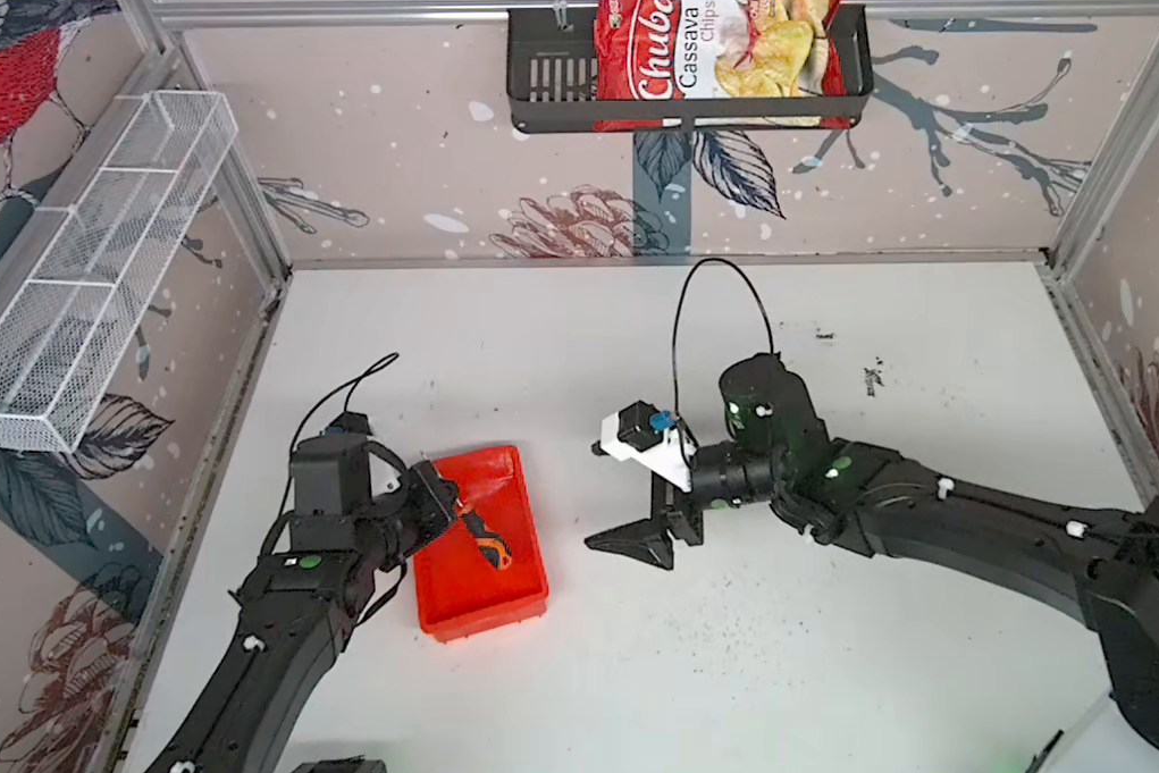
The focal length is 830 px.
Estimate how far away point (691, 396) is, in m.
0.694
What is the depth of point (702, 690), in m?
0.853
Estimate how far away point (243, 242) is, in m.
1.199
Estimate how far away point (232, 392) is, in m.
1.153
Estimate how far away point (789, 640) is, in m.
0.882
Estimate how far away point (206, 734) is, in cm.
46.9
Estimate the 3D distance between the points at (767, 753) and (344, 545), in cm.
45.8
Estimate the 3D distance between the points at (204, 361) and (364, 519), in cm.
57.2
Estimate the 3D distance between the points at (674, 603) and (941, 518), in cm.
40.6
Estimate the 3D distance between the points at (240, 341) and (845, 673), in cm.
92.5
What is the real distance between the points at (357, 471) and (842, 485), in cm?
39.4
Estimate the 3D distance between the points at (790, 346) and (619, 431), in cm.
51.8
